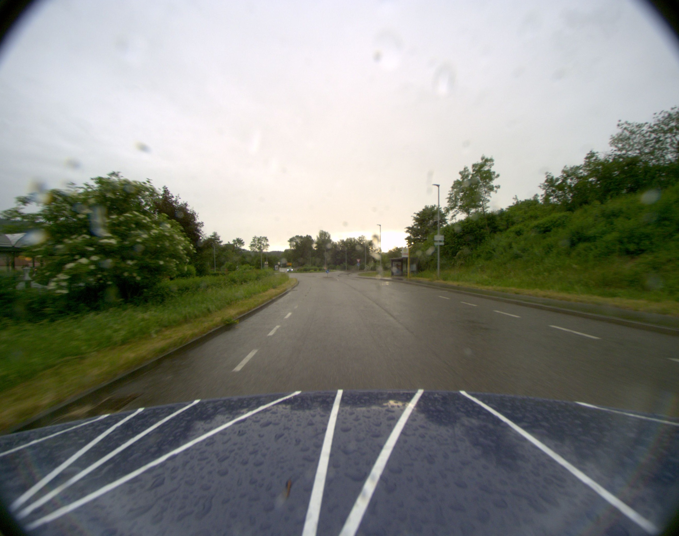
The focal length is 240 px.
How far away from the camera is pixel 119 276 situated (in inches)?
259

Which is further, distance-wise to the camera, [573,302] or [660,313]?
[573,302]

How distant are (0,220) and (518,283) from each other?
18720 millimetres

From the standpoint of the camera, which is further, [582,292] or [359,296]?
[359,296]

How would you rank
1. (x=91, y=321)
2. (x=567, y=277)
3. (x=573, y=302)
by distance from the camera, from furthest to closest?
(x=567, y=277)
(x=573, y=302)
(x=91, y=321)

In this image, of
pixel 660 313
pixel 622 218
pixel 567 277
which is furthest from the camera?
pixel 622 218

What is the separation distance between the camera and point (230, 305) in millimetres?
9641

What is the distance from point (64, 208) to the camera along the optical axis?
583 cm

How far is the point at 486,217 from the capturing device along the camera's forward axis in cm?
2138

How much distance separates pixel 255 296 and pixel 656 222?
1806 centimetres

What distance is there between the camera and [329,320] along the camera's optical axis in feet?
24.9

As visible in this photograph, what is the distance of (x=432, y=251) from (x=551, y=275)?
16.5 m

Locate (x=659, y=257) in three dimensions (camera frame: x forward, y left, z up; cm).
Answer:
(809, -1081, 45)

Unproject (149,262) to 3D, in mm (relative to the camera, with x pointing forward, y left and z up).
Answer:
(7270, 5834, 261)

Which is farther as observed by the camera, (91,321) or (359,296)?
(359,296)

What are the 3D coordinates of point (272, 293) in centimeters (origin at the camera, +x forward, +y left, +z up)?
(1493, 427, -144)

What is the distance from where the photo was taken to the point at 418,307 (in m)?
9.13

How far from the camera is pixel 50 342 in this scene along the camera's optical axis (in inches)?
173

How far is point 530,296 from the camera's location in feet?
32.2

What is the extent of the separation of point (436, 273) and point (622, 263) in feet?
45.6

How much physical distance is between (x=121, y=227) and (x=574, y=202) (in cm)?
2895

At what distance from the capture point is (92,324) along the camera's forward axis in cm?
553

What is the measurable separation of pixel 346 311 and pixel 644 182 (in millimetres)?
21574
